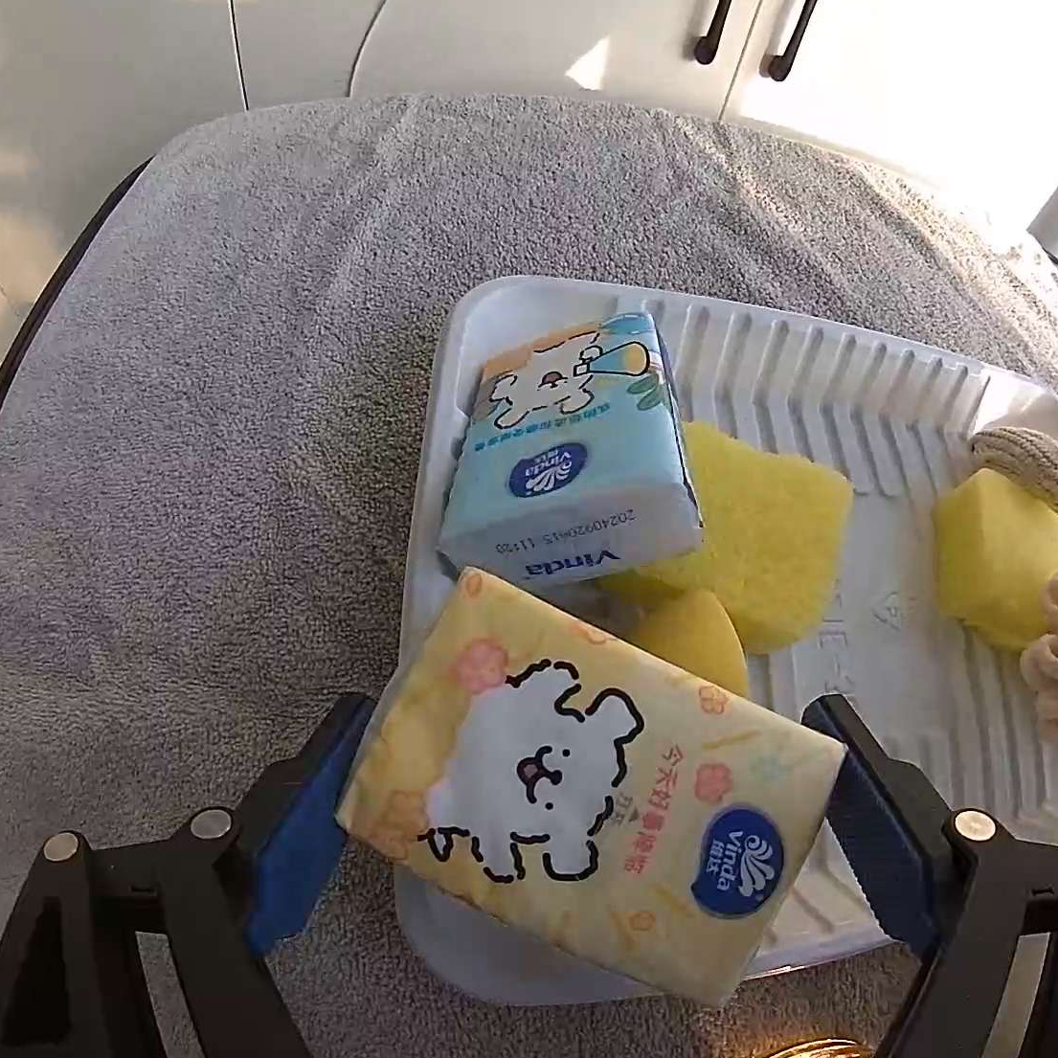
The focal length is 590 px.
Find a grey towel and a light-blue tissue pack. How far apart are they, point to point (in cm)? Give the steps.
Grey towel: pixel (188, 533), depth ≈ 15.1 cm
Light-blue tissue pack: pixel (571, 482), depth ≈ 12.2 cm
Gap in the image plane ≈ 11.9 cm
Depth gap = 15.1 - 12.2 = 2.9 cm
Distance = sqrt(gap in the image plane^2 + depth gap^2) = sqrt(11.9^2 + 2.9^2) = 12.2 cm
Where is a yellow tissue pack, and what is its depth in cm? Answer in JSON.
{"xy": [596, 798], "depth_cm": 8.4}
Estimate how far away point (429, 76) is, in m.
0.322
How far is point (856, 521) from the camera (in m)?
0.191
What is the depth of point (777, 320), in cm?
18.2
